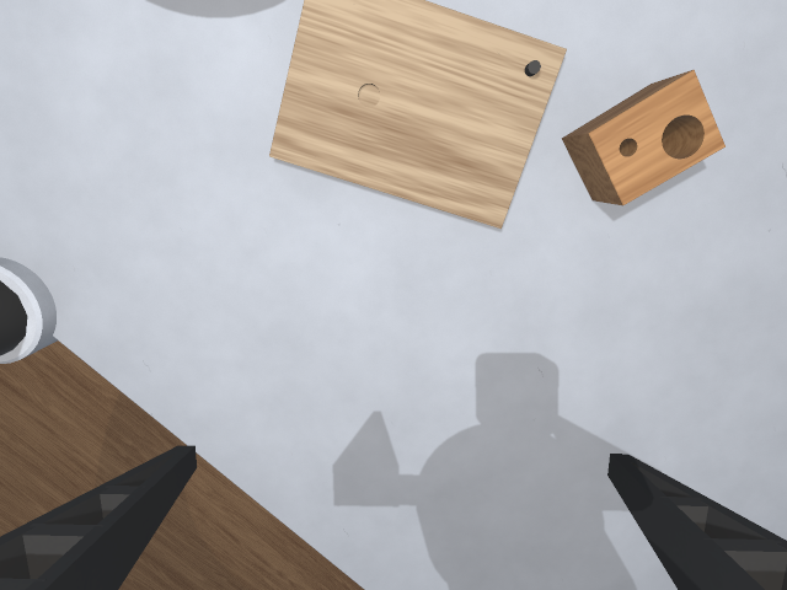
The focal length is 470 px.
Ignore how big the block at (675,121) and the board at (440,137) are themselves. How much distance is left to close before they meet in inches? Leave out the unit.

0.9

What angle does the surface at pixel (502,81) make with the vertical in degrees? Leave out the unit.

90

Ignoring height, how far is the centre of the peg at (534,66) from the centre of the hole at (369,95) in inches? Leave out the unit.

4.6

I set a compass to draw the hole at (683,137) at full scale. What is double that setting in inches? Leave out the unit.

1.1

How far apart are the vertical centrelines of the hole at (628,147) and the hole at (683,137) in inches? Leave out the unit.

1.4

